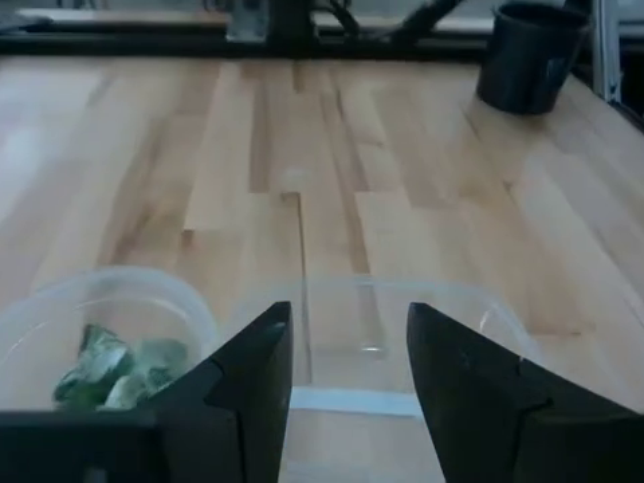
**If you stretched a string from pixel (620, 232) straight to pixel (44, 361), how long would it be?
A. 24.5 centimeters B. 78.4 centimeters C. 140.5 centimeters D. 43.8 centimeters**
D.

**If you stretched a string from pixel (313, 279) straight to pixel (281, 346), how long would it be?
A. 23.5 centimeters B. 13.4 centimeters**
A.

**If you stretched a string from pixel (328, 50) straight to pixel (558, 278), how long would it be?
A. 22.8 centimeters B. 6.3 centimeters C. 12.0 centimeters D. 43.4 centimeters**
D.

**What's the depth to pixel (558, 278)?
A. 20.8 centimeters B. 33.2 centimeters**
B.

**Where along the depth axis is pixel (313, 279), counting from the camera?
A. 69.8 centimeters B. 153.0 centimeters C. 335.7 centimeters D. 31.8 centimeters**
D.

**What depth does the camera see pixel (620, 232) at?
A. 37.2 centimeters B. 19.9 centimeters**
A.

